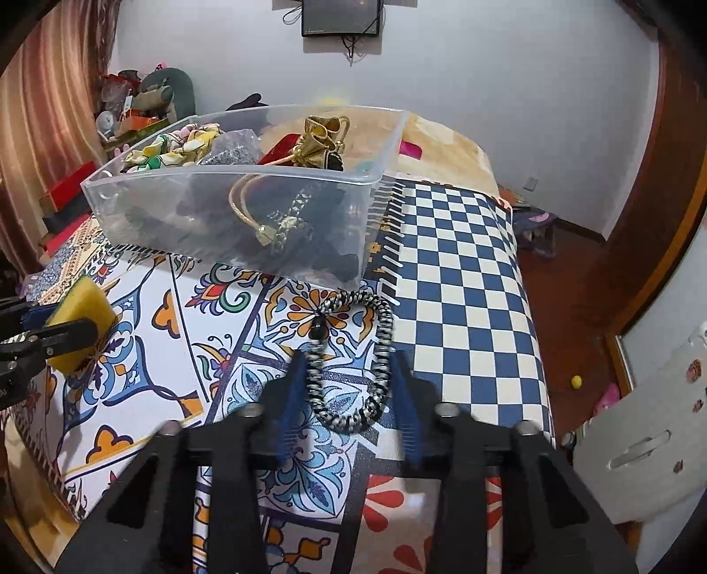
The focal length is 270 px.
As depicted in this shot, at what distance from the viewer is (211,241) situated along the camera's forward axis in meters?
0.155

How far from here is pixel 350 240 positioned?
0.407 feet

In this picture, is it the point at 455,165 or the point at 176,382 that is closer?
the point at 176,382

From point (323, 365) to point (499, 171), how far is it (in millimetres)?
1729

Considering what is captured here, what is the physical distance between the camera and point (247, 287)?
15.8cm

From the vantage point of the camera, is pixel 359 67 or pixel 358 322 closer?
pixel 358 322

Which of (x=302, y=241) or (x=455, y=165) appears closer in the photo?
(x=302, y=241)

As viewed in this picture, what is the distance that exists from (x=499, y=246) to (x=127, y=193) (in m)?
0.278

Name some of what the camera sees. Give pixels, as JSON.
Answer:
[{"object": "black-and-white braided hair band", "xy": [353, 358]}]

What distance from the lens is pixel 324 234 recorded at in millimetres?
125

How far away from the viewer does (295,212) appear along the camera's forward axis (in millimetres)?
118

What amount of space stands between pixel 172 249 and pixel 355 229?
0.148m

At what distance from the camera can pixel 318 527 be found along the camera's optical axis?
7.8 cm

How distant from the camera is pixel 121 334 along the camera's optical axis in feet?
0.433

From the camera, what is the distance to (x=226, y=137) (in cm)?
15.5

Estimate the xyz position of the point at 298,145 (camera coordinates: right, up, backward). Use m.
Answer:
(-0.027, 0.084, -0.138)

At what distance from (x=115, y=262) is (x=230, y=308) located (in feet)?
0.488

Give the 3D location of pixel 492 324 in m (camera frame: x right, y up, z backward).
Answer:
(0.084, -0.018, -0.140)
